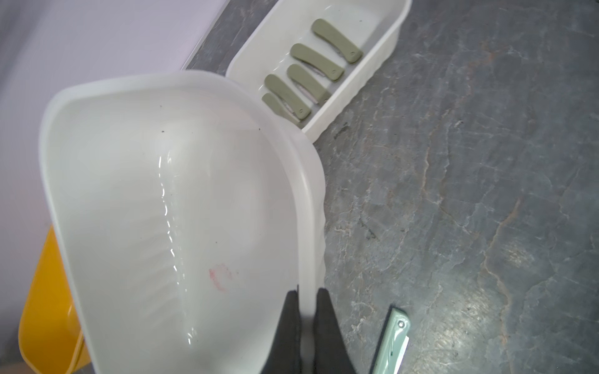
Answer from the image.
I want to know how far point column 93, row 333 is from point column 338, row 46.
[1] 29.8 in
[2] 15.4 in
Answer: 2
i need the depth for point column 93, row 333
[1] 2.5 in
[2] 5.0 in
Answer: 2
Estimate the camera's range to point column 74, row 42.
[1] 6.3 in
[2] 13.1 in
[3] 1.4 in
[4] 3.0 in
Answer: 2
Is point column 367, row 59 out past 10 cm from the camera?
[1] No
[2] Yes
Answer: 2
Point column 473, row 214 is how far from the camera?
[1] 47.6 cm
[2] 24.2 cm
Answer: 2
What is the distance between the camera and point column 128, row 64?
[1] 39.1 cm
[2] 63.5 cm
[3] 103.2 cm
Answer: 1
